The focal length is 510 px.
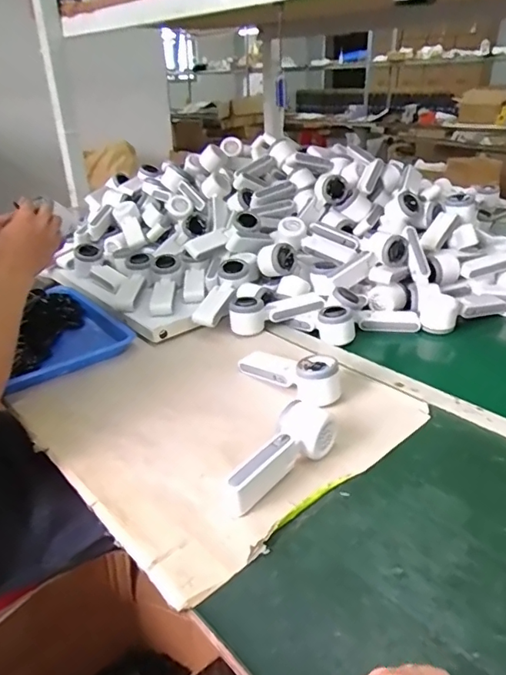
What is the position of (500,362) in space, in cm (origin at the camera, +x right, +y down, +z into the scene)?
(52.3, 5.3, 108.2)

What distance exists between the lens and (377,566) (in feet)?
1.554

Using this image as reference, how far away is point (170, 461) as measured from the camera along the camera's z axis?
622 millimetres

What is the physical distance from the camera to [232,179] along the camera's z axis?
120.6 cm

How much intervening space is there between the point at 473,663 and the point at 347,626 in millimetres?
97

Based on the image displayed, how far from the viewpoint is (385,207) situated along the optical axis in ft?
3.687

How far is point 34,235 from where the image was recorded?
2.414 ft

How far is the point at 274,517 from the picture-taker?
0.519 metres

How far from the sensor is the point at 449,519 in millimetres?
520

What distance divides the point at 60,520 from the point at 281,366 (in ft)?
1.338

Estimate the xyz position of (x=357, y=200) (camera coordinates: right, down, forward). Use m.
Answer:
(0.226, -0.295, 1.099)

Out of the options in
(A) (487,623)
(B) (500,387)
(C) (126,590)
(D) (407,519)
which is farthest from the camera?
(B) (500,387)

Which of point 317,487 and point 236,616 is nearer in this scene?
point 236,616

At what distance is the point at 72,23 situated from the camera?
50.73 inches

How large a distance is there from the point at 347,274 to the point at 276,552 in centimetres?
57.8

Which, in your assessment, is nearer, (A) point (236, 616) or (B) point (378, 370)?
(A) point (236, 616)

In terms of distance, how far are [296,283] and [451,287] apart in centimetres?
30.4

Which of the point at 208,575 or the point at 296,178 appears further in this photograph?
the point at 296,178

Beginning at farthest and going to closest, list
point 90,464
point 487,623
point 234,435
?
point 234,435
point 90,464
point 487,623

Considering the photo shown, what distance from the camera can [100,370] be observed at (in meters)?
0.865

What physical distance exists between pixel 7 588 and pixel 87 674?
305 millimetres

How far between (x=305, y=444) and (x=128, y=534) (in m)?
0.214

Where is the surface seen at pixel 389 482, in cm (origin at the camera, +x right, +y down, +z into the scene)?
(15.2, 16.1, 56.9)
